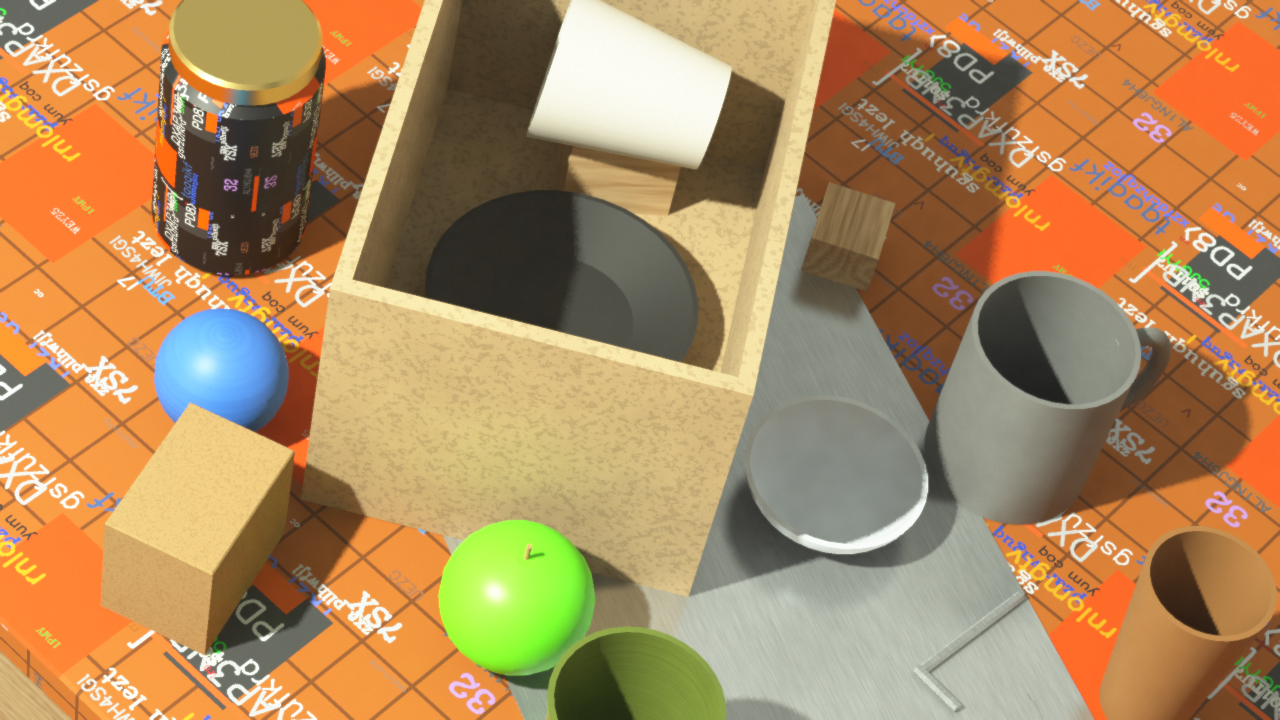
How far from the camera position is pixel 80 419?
1561mm

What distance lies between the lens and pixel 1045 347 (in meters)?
1.632

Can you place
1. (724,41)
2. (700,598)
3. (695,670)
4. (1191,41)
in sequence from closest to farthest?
(695,670)
(700,598)
(724,41)
(1191,41)

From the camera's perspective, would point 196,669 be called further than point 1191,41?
No

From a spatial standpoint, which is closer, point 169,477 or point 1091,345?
point 169,477

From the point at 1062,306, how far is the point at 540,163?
0.997 feet

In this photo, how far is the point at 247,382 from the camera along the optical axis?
59.93 inches

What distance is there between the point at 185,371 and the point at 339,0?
32.7 cm

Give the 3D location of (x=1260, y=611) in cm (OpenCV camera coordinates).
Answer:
(29.7, 12.0, 148.6)

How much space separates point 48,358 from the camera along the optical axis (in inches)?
62.24

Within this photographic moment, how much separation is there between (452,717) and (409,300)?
0.211m

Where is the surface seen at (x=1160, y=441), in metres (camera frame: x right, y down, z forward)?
(0.280, 0.044, 1.668)

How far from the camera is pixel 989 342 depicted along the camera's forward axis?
1625 millimetres

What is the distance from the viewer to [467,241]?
5.386 feet

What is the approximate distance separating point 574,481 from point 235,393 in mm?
173

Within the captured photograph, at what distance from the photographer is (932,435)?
1623 millimetres

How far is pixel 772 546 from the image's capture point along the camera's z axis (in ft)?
5.193
